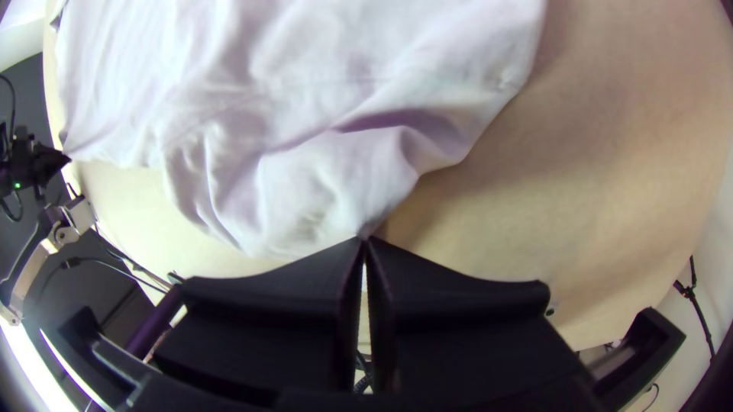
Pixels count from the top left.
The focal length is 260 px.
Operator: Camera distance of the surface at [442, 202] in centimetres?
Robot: The distance from the camera to the surface at [442, 202] comes out to 12.6 cm.
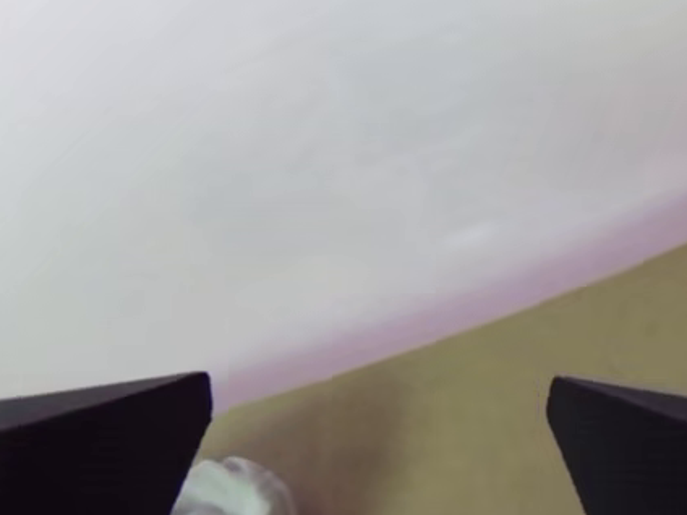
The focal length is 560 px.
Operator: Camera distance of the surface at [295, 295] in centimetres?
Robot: The distance from the camera to the surface at [295, 295] comes out to 21.5 cm.
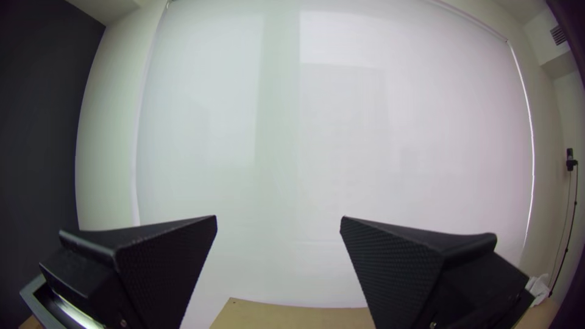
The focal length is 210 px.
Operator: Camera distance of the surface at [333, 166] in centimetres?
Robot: The distance from the camera to the surface at [333, 166] comes out to 57.3 cm.
